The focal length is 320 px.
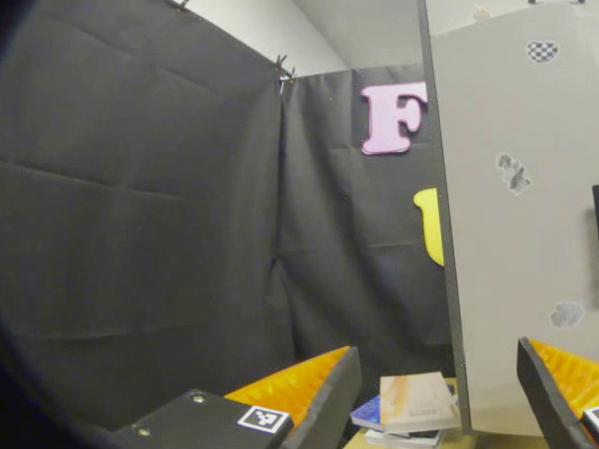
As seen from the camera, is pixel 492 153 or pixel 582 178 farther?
pixel 492 153

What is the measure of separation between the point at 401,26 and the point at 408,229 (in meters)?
2.393

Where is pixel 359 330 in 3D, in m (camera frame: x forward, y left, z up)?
(1.059, -0.183, -0.433)

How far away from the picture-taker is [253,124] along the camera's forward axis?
3.762 feet

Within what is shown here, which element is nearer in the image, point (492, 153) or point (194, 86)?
point (492, 153)

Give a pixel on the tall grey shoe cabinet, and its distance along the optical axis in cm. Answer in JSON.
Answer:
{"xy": [546, 128], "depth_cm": 29.1}

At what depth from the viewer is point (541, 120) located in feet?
0.969

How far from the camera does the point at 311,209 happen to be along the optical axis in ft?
3.829

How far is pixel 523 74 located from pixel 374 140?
0.844 m

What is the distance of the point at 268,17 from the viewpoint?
68.35 inches

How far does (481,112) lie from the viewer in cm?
36.3

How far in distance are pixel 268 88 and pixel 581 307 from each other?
133.0 cm

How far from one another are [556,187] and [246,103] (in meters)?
1.097

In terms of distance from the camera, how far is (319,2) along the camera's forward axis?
6.702 ft

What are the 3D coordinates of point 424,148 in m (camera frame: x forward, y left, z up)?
(1.076, -0.458, 0.327)

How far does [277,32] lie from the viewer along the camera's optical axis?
1837 millimetres

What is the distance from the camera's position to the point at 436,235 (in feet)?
3.320
